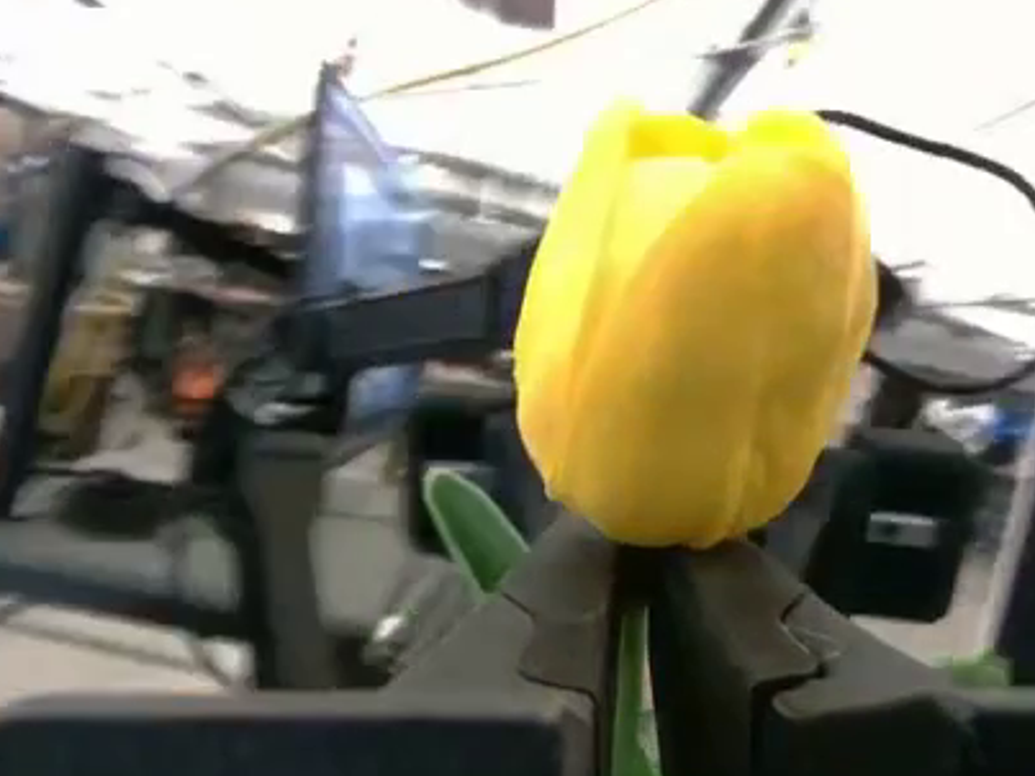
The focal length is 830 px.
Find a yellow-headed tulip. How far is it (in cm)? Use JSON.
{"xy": [699, 291], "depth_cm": 8.1}
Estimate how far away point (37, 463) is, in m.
0.893
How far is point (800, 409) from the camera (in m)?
0.087
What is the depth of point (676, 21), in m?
3.634
